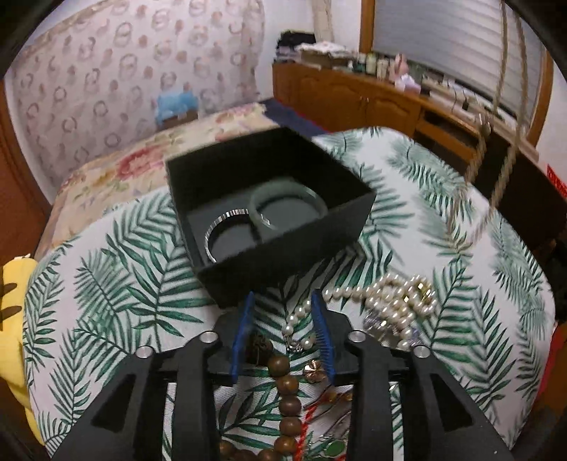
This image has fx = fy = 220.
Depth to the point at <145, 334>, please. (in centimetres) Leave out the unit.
13.0
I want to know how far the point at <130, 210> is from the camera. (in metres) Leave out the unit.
0.203
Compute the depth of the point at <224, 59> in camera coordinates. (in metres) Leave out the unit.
1.347
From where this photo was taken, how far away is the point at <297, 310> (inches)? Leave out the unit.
5.8
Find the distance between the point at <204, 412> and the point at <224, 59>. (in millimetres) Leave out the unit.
2140
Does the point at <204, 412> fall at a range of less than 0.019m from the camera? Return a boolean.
False
